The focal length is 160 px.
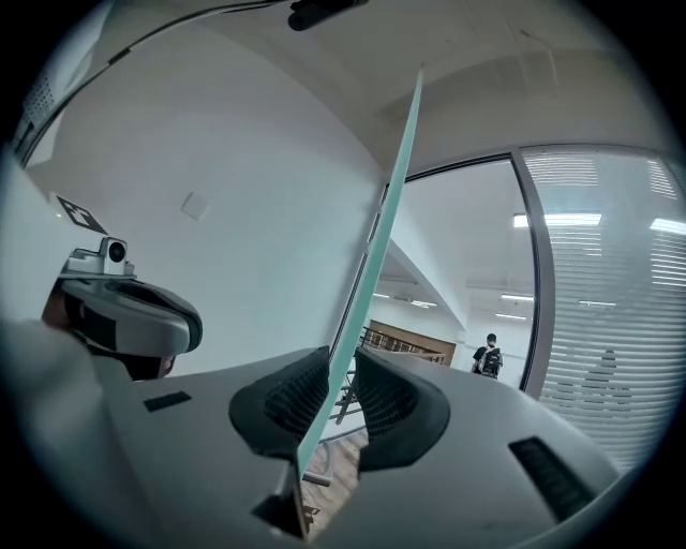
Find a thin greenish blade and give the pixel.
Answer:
(375, 279)

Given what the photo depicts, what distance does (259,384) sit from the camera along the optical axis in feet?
0.183

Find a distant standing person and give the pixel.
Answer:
(491, 354)

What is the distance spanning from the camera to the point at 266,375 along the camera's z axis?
63mm
